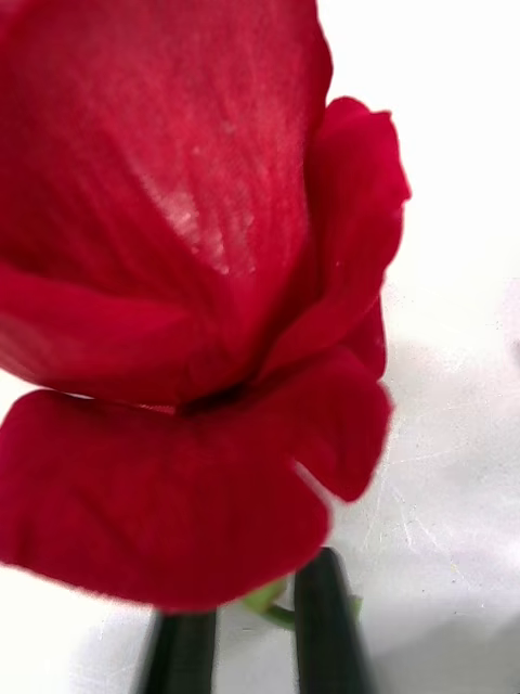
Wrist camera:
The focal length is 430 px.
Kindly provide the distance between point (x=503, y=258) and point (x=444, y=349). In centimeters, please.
Around 2.6 cm
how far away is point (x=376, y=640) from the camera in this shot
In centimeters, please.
Around 11.5 cm
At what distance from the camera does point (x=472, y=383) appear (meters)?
Around 0.107 m
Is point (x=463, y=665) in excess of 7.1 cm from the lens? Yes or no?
Yes
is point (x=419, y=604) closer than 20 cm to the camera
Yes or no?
Yes
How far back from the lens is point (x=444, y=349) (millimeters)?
Around 105 mm
